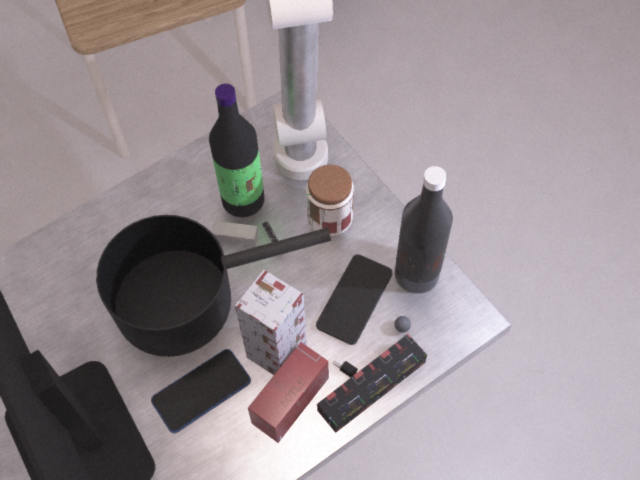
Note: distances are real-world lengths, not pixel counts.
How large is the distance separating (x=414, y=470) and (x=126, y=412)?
2.904 ft

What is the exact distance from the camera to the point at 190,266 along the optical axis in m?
1.49

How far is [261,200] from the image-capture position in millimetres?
1536

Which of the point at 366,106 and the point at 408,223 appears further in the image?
the point at 366,106

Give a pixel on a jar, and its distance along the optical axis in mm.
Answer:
(330, 199), 1420 mm

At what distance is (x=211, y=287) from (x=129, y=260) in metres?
0.14

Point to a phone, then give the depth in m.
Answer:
(354,299), 1.456 m

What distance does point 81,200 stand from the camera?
7.867ft

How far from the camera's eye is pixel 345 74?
2.60 meters

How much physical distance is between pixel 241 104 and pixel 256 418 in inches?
55.31

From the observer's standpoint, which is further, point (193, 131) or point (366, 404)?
point (193, 131)

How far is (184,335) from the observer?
1.36 meters

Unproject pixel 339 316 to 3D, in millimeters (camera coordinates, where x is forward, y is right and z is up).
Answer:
(1441, 32, -125)

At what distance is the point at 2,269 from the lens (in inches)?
59.05

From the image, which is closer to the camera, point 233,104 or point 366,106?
point 233,104

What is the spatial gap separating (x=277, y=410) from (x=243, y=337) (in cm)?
12.3

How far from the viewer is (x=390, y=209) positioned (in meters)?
1.55

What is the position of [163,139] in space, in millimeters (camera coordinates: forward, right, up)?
(2492, -440, 283)

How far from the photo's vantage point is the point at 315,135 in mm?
1484
